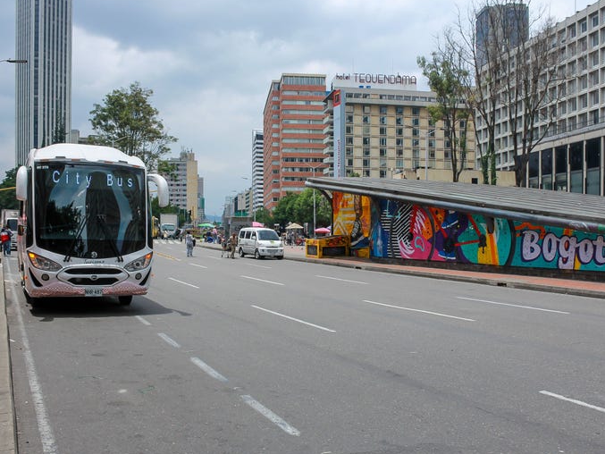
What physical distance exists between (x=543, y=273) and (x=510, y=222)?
2492mm

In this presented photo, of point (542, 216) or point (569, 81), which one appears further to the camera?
point (569, 81)

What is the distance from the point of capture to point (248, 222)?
65.3m

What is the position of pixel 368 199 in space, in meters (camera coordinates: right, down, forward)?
(3.78, -1.55, 32.81)

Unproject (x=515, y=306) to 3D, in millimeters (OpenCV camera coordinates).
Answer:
(4977, 1851, 13348)

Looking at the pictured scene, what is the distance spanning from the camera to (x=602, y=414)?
204 inches

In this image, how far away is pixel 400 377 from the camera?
6.58 meters

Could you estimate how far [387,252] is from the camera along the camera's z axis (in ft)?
102

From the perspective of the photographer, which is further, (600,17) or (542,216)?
(600,17)

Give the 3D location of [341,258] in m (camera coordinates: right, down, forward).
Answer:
(2.35, 1.89, 34.32)

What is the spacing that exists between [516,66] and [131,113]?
29.7 meters

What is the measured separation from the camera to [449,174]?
70851mm

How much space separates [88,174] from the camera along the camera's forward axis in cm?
1158

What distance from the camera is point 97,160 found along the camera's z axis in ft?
38.3

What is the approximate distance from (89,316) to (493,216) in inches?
617

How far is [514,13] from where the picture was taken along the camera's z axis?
36748 millimetres

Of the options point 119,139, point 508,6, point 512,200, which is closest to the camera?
point 512,200

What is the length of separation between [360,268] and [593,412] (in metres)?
23.6

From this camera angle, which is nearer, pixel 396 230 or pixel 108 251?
pixel 108 251

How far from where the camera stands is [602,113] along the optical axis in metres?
74.2

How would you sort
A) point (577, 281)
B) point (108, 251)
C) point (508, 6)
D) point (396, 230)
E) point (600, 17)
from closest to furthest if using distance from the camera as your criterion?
point (108, 251)
point (577, 281)
point (396, 230)
point (508, 6)
point (600, 17)

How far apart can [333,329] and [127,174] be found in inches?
212

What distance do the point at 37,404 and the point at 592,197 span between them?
28.3 m
